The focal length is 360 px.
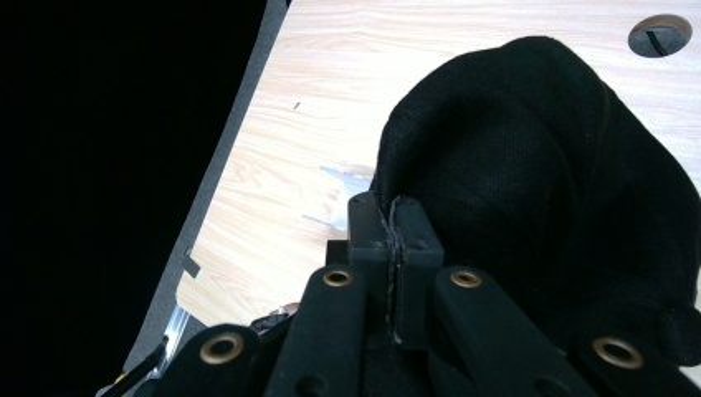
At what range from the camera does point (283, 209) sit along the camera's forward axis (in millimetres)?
545

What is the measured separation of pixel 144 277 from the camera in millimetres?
1272

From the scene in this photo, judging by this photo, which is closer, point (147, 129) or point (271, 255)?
point (271, 255)

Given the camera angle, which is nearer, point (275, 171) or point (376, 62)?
point (376, 62)

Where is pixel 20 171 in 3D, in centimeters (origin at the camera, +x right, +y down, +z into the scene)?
(-81.5, -6.7, 88.3)

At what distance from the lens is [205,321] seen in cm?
56.9

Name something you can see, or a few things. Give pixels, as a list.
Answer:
- cap [528, 166]

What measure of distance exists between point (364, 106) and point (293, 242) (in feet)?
0.72

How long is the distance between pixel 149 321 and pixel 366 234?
5.506ft

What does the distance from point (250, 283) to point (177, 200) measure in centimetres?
90.7

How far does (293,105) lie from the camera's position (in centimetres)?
58.6

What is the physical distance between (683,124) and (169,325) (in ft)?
5.46

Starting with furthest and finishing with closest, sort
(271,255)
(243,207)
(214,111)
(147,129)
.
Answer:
1. (214,111)
2. (147,129)
3. (243,207)
4. (271,255)

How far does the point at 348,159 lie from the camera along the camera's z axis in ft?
1.67

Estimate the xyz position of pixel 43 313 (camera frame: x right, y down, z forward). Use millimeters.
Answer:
(-882, 332, 1028)

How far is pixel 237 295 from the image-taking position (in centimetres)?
55.0

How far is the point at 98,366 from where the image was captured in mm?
1219

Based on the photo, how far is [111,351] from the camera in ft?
4.08
